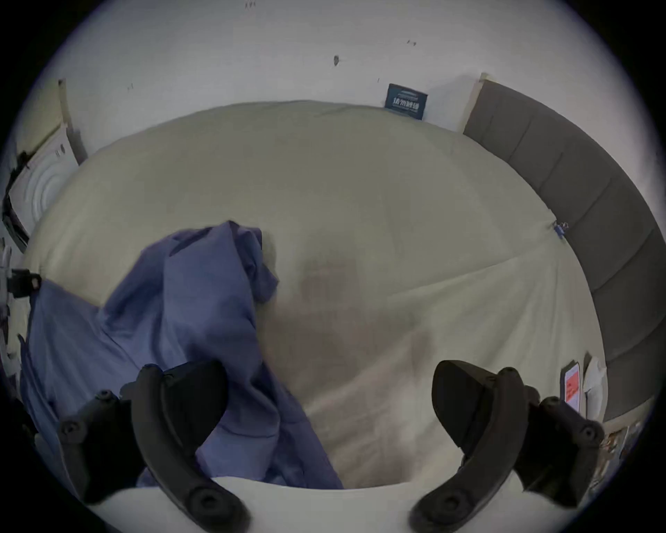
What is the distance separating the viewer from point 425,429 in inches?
3.74

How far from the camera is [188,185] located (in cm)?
20.4

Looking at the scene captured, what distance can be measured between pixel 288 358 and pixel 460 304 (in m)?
0.15

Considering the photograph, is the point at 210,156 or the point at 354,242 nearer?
the point at 354,242

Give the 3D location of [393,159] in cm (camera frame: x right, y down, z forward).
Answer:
(9.8, -17.4, 28.1)

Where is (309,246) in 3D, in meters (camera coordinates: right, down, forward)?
(-0.020, -0.017, 0.166)

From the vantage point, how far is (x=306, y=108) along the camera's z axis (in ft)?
1.52

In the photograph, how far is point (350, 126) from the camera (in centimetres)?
36.9

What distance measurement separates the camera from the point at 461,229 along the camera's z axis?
0.660 feet

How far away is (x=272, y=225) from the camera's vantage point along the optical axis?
175 millimetres

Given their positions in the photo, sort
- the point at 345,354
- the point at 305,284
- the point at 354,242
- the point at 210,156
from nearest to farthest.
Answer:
the point at 345,354 < the point at 305,284 < the point at 354,242 < the point at 210,156

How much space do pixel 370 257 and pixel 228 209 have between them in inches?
6.00

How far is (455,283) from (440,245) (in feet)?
0.15

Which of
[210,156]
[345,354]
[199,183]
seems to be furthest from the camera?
[210,156]

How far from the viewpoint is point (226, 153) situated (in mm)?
257

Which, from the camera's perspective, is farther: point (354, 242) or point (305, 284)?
point (354, 242)

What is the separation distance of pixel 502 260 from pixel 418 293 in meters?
0.14

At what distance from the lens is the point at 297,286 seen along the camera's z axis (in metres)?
0.14

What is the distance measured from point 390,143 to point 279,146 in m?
0.21

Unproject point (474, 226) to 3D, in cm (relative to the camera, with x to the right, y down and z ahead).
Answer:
(18.1, -5.2, 20.8)

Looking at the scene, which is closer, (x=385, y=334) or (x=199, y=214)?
(x=385, y=334)

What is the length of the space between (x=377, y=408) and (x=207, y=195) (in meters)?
0.27

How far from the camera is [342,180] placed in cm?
22.7
